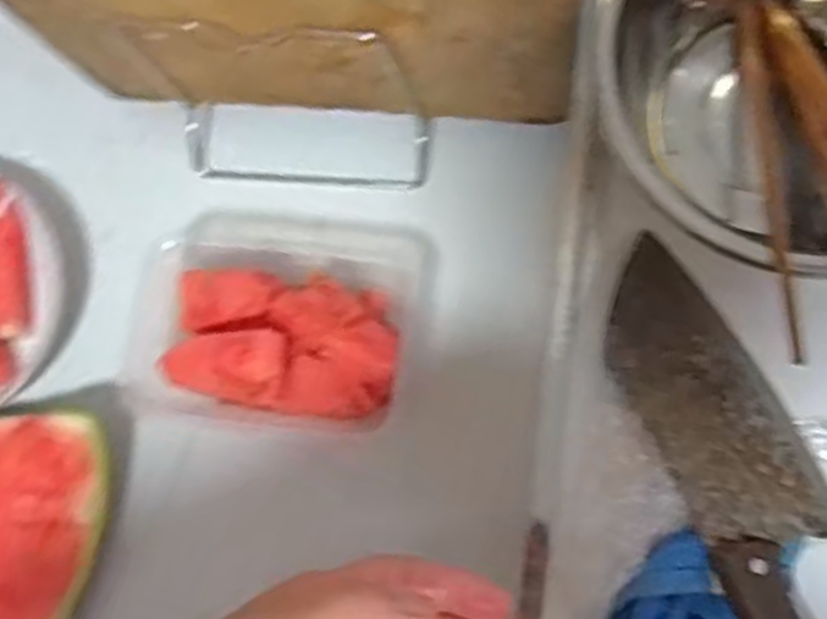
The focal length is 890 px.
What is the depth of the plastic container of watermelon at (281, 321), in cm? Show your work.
Edge pixels: (140, 321), (408, 321)
Physical size ≈ 16.9 cm
Size in pixels = 408 − 140 = 268 px
Depth = focal length × physical size / size in pixels = 890 × 16.9 / 268 = 56.1 cm
